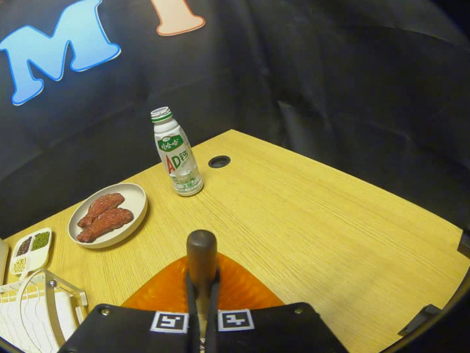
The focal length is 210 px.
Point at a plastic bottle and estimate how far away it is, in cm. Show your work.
Pixel: (177, 154)
Edges: (160, 157), (190, 146)
Apparent size = sqrt((190 - 160)^2 + (157 - 146)^2) = 32 px
True size: about 5.6 cm
Depth = focal length * true size / apparent size = 210 * 5.6 / 32 = 36.8 cm
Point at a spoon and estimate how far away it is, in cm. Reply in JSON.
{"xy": [202, 254], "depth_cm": 9.4}
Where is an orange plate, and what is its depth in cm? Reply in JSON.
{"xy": [237, 290], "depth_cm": 9.3}
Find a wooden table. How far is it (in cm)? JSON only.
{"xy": [335, 235], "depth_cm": 22.8}
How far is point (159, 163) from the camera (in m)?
0.641
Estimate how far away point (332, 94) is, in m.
0.529
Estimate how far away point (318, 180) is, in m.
0.335
